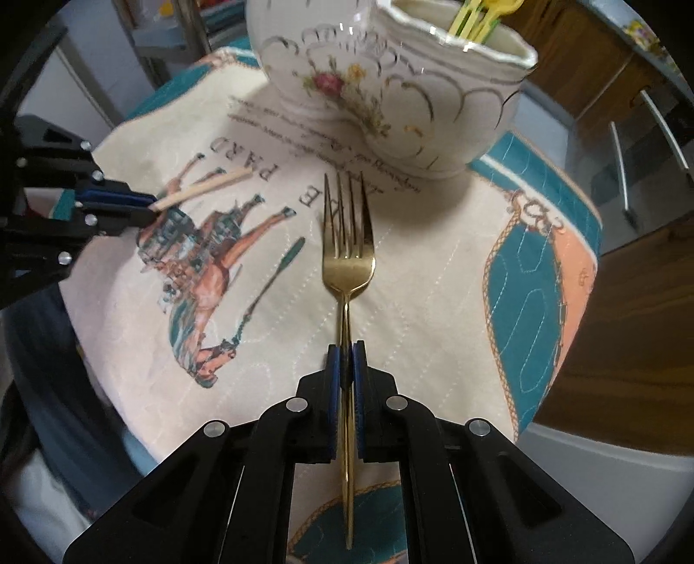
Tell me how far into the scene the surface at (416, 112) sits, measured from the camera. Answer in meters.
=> 0.097 meters.
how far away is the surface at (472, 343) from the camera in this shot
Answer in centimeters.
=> 13.3 centimeters.
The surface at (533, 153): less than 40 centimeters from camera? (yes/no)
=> Yes.
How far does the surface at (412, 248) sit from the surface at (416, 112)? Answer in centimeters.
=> 7.3 centimeters.
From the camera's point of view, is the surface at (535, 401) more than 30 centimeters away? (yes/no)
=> No.
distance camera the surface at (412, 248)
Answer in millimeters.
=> 143 millimeters.
